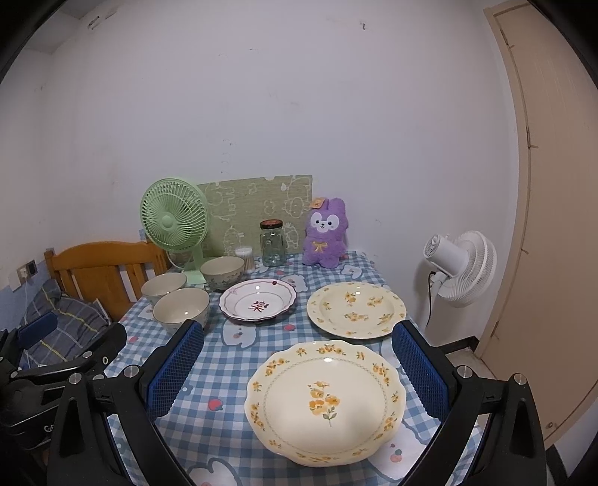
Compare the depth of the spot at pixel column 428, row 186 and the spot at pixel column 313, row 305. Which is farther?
spot at pixel column 428, row 186
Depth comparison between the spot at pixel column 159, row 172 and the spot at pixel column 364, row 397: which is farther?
spot at pixel column 159, row 172
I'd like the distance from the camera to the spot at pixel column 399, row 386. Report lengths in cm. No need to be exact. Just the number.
26
